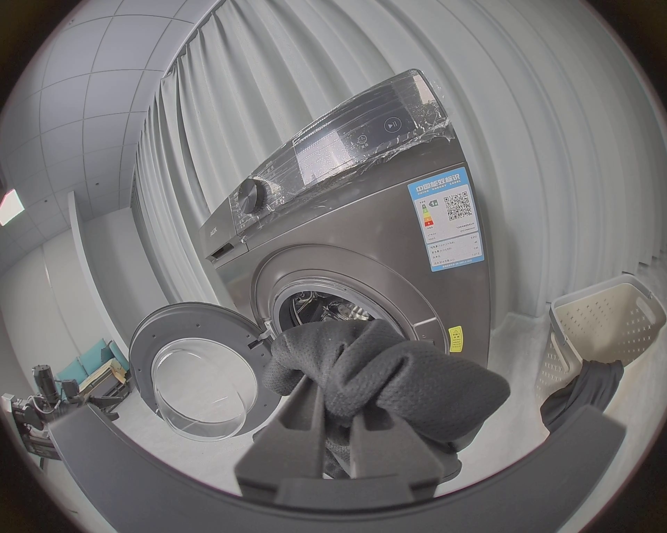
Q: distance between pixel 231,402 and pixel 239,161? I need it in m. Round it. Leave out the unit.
1.09

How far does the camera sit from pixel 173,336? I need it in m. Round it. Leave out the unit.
0.33

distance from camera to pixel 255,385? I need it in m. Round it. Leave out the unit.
0.42

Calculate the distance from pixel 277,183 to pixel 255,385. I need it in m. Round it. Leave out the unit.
0.50

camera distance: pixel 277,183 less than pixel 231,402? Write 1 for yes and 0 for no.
1

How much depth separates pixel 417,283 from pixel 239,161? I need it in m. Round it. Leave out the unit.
0.63

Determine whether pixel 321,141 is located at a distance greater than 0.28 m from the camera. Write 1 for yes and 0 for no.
0

